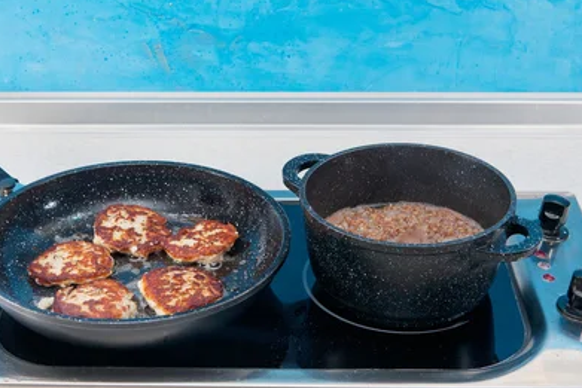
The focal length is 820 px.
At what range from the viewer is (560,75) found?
1402mm

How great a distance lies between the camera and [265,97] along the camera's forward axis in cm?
141

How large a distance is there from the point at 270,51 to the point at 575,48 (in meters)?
0.50

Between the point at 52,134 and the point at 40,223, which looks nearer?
the point at 40,223

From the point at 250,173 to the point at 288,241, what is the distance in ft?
1.25

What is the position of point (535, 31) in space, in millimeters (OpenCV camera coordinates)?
(396, -263, 1363)

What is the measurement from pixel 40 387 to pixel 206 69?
714mm

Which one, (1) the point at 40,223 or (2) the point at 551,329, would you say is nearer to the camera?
(2) the point at 551,329

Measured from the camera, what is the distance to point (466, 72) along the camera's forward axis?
1.40 metres

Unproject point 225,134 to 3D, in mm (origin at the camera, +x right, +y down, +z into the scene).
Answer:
(-112, -101, 1405)

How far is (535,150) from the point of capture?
1370 millimetres

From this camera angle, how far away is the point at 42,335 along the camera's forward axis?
87cm

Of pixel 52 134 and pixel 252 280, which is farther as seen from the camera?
pixel 52 134

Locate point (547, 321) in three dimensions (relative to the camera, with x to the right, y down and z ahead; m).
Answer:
(0.29, 0.14, 0.93)

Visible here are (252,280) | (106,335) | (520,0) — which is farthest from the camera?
(520,0)

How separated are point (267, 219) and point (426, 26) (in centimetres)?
50

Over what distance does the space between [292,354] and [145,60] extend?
69 centimetres

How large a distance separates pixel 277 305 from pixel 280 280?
56 millimetres

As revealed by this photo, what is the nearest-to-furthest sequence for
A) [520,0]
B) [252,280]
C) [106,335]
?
[106,335]
[252,280]
[520,0]

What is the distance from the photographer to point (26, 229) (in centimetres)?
106

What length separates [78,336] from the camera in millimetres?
814

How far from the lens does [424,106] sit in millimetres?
1405

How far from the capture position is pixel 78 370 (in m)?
0.84
